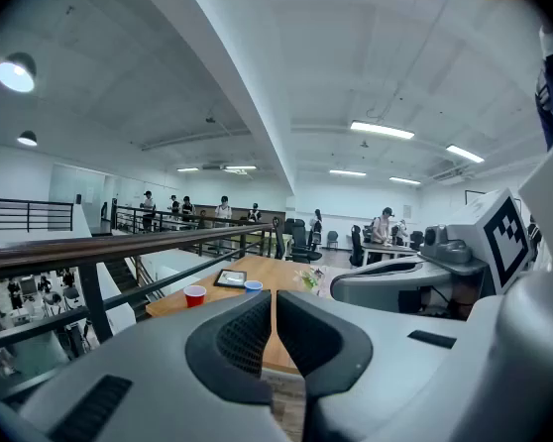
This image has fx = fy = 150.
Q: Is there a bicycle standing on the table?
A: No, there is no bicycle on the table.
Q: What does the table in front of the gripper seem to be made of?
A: It seems to be made of wood.
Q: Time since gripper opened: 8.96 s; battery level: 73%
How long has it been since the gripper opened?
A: 8.96 s
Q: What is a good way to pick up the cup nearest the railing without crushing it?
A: Grip its sides gently
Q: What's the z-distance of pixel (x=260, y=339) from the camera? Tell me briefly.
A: About 0.09 meters from the camera.
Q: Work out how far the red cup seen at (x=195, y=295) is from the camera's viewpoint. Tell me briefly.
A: Roughly 0.42 meters from the viewpoint.
